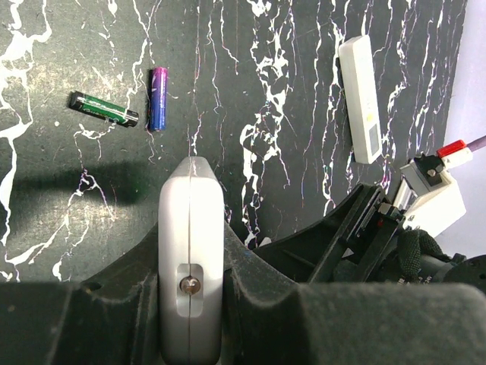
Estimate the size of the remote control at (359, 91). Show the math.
Real size ~ 15.0 cm
Edges: (353, 38), (368, 163)
Size in pixels = sqrt((368 - 353)**2 + (163 - 38)**2) = 126 px
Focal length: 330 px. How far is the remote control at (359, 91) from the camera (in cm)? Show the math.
Distance = focal length * real size / size in pixels = 330 * 15.0 / 126 = 39.3 cm
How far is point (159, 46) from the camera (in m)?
0.229
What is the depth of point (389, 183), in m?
0.498
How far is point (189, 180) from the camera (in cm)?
8.7
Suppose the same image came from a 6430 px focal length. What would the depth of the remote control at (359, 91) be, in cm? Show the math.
Distance = focal length * real size / size in pixels = 6430 * 15.0 / 126 = 765.5 cm
